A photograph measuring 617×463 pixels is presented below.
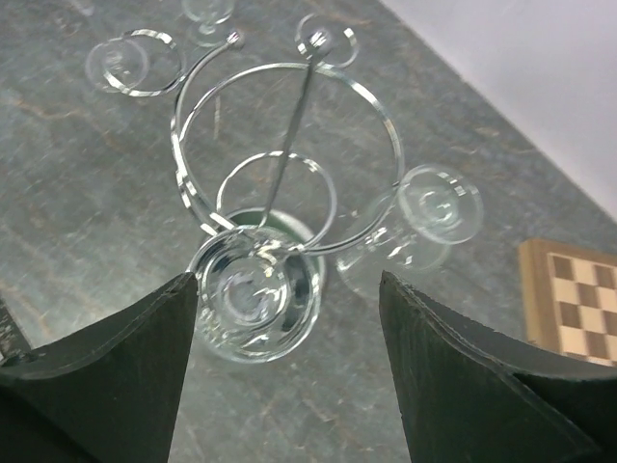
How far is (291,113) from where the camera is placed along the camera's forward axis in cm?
57.7

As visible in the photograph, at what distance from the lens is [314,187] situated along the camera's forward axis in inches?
20.98

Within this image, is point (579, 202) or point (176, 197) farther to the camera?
point (579, 202)

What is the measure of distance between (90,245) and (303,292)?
12.51 inches

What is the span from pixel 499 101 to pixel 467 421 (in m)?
0.705

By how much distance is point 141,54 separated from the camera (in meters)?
0.558

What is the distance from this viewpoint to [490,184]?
1.982 ft

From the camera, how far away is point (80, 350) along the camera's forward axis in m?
0.077

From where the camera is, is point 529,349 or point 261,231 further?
point 261,231

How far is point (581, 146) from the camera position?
2.070 feet

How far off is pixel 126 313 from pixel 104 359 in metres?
0.028

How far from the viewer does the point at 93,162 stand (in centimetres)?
47.6

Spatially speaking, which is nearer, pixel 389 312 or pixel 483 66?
pixel 389 312

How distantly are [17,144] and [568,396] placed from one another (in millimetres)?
566

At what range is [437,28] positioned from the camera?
2.265 feet

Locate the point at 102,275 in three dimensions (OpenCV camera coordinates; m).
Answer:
(-0.216, 0.046, 0.426)

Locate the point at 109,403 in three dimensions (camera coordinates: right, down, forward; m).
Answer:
(-0.037, 0.032, 0.075)

